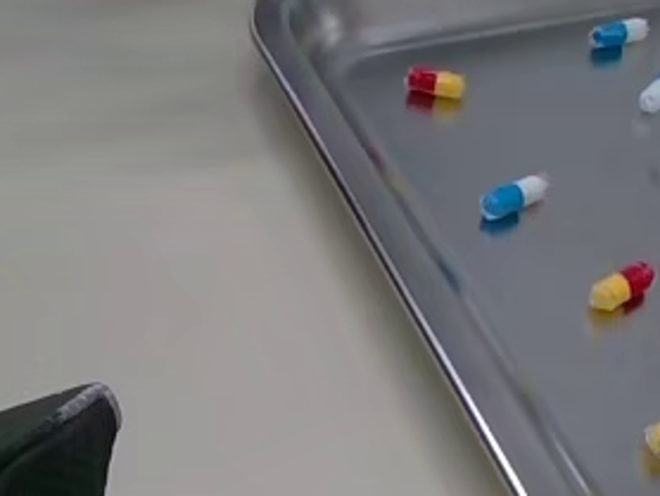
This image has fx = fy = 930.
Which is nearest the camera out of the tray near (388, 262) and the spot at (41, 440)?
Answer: The spot at (41, 440).
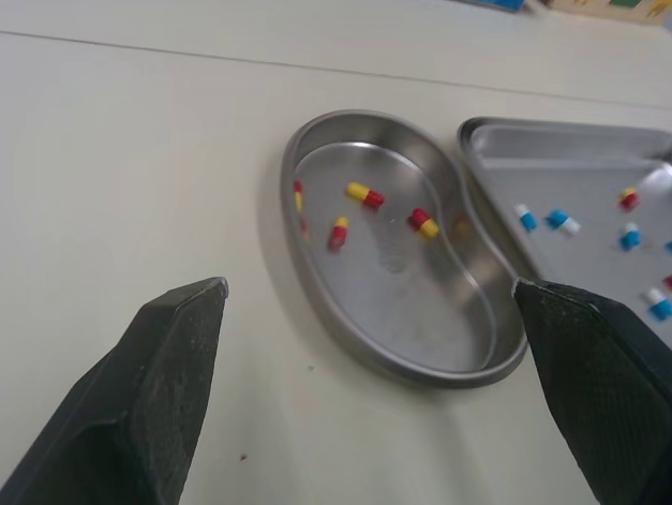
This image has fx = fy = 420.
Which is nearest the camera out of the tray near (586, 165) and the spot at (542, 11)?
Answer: The tray near (586, 165).
